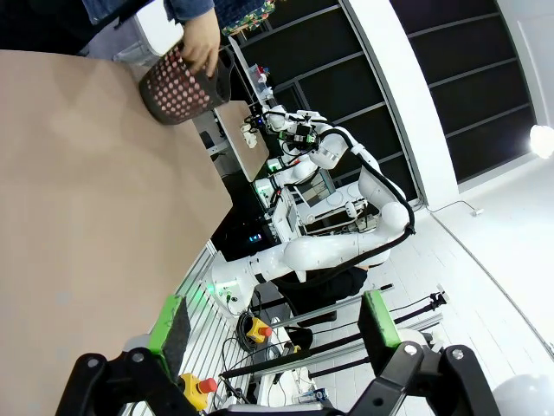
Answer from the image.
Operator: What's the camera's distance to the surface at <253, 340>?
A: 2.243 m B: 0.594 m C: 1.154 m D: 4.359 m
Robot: C
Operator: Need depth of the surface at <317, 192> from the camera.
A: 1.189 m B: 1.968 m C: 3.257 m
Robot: C
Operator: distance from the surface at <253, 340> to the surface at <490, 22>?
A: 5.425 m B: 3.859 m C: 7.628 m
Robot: A
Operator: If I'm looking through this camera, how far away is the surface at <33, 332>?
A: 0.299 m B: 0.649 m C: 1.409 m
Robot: A
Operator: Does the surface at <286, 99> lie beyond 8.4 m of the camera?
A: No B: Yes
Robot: A
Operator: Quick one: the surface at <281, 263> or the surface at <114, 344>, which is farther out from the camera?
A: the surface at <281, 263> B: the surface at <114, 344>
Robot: A
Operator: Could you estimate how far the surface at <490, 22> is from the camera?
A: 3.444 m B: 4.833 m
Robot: A
